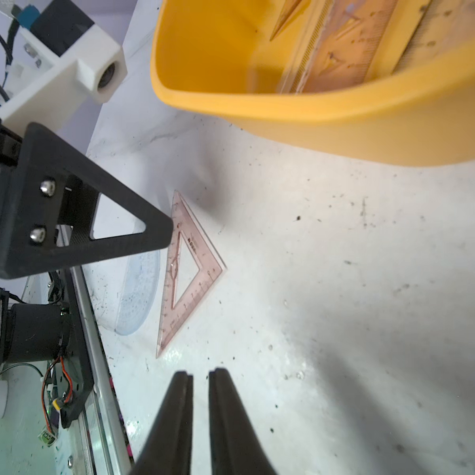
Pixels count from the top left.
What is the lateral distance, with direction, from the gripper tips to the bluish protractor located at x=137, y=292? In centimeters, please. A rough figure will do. left by 6
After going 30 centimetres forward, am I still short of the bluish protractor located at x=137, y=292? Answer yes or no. No
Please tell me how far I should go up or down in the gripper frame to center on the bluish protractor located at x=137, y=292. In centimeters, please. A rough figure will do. down by 6
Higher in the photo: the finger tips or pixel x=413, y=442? The finger tips
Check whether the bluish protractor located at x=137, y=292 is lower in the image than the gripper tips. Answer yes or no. No
